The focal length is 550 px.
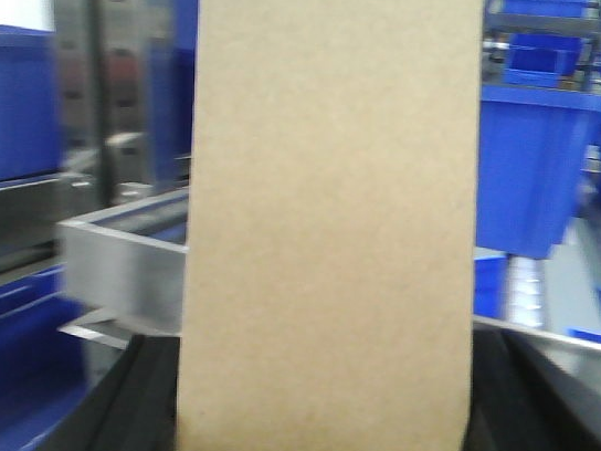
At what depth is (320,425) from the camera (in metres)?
0.091

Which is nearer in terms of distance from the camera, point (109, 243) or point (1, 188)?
point (109, 243)

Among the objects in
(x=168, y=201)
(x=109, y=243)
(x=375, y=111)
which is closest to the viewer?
(x=375, y=111)

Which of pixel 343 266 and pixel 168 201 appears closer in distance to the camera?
pixel 343 266

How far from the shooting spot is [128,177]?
0.640 m

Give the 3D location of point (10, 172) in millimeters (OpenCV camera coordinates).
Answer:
(-336, -61, 648)

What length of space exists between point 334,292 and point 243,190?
0.89 inches

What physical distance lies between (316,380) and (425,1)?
0.065 metres

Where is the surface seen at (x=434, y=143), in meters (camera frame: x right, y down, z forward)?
(0.022, -0.014, 0.090)

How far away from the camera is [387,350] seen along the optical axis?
0.091 m

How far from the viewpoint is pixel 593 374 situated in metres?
0.367

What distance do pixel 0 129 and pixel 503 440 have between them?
697mm

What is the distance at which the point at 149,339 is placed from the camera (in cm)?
10.7

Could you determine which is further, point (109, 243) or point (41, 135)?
point (41, 135)

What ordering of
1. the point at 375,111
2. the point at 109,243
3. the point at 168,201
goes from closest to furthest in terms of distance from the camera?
the point at 375,111 → the point at 109,243 → the point at 168,201

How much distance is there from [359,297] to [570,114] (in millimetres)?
506

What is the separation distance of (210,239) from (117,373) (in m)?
0.029

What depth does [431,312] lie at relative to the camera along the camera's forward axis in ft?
0.297

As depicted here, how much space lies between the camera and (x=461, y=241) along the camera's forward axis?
9.0 cm

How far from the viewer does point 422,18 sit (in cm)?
8.9

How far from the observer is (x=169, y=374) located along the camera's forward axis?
3.76 inches

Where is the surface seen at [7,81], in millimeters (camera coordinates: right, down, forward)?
(-339, -167, 645)

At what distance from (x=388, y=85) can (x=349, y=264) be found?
0.030m
